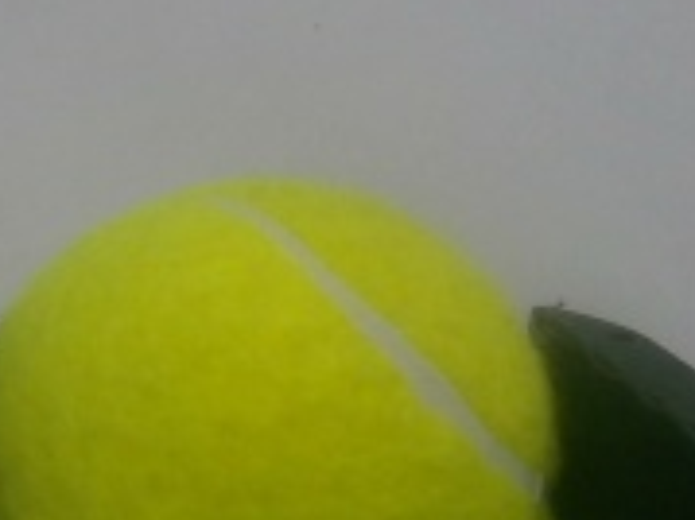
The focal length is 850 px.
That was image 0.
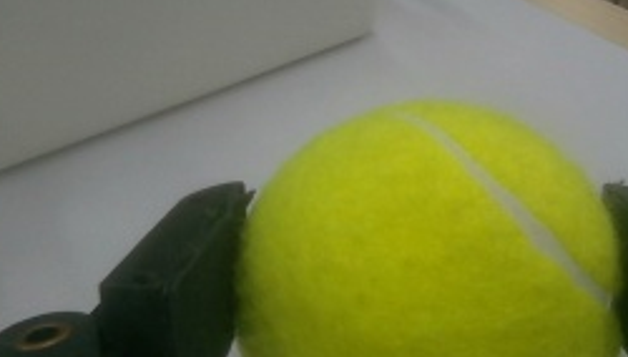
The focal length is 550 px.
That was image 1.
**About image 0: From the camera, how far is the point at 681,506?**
7.7 cm.

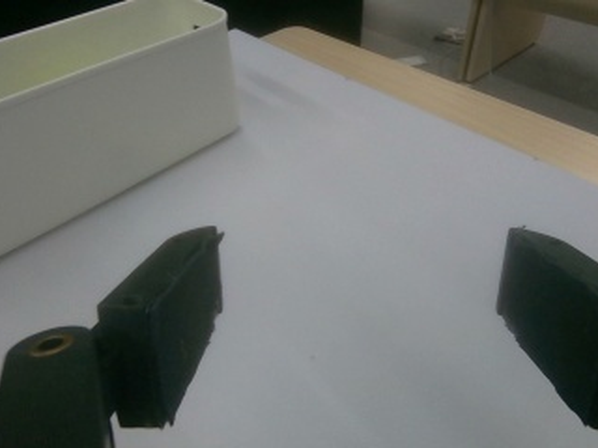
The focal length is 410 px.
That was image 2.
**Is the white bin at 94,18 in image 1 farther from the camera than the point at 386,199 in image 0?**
Yes.

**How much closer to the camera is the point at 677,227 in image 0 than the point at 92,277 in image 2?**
6.5 cm.

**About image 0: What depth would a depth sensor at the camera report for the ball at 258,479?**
6.6 cm.

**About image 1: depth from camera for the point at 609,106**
30.1 cm.

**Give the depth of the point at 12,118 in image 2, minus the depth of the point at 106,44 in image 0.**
3.9 cm.

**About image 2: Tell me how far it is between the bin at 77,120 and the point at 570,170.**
36.6 cm.

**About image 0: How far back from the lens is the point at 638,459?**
8.2 cm.

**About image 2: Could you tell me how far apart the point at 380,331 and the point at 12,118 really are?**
23.8 cm.

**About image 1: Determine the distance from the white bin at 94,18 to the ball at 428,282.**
23.7 cm.

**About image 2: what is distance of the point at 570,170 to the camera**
31.8 cm.

